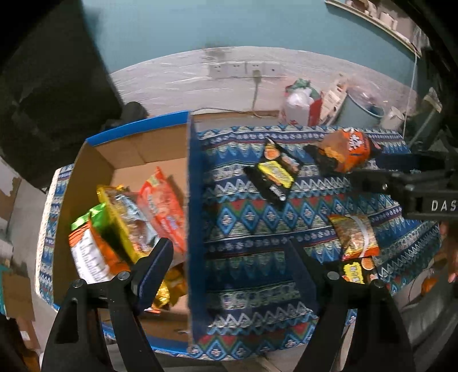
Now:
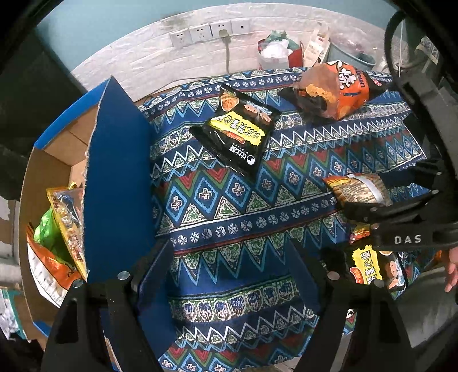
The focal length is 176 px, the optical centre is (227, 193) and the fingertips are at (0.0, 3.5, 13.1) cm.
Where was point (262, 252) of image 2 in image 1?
[284, 260]
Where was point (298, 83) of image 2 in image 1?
[319, 143]
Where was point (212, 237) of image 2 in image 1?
[252, 247]
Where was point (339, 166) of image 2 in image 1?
[340, 208]
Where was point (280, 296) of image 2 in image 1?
[293, 293]
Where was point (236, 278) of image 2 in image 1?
[266, 277]
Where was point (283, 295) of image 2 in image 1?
[295, 292]
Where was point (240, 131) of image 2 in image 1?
[277, 176]
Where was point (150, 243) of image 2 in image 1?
[201, 247]
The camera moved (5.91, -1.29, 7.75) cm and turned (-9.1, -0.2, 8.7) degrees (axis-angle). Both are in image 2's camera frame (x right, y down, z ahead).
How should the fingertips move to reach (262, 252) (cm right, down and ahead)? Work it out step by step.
Same point in image 1: (284, 260)
Lens distortion: too large to triangulate
Estimated depth: about 17.0 cm
Right of the camera: about 3.6 cm
Down from the camera: about 6.1 cm
Offset = (right, down, depth) - fingertips = (3.6, 6.1, 17.0) - (0.0, 3.5, 13.1) = (3.6, 2.6, 3.9) cm
Is that point where the fingertips would close? no
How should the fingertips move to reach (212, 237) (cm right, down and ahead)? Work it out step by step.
Same point in image 1: (252, 247)
Lens distortion: small
Corrected for the turn = (252, 247) rotated by (9.1, 0.2, -8.7) degrees = (257, 213)
Parallax in x = 257 - 212 = 45 px
Pixels from centre = 257 - 227 = 30 px
Depth = (focal length * move right - pixels from centre * move ahead) / parallax = (176 * 5.91 - 30 * 7.75) / 45 = (1040.16 - 232.5) / 45 = 807.66 / 45 = 17.9 cm
Right of the camera: about -1.6 cm
Down from the camera: about 4.7 cm
Offset = (right, down, depth) - fingertips = (-1.6, 4.7, 17.9) - (0.0, 3.5, 13.1) = (-1.6, 1.2, 4.8) cm
Is that point where the fingertips would close? no
